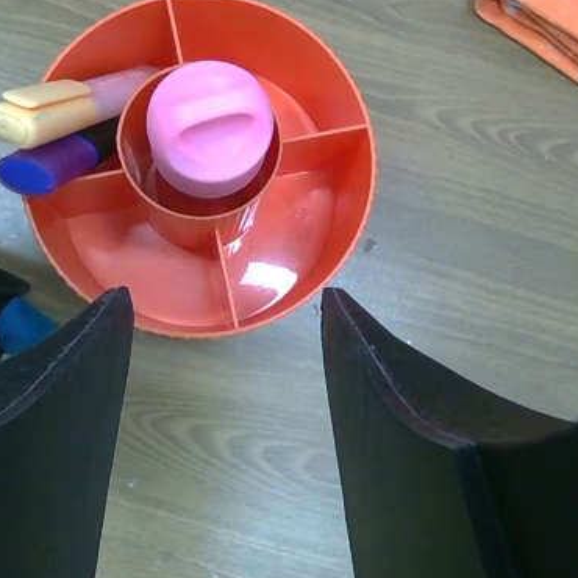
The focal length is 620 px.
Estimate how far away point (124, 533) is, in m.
0.320
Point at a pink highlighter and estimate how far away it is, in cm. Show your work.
Location: (206, 125)
Endpoints: (210, 61), (210, 197)
Size in the image = 197 - 61 = 136 px
Physical size ~ 4.5 cm
Distance = focal length * physical size / size in the image = 620 * 4.5 / 136 = 20.5 cm
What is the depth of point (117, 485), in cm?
32.4
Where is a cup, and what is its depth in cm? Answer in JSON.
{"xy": [347, 180], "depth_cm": 29.7}
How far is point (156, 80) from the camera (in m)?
0.236
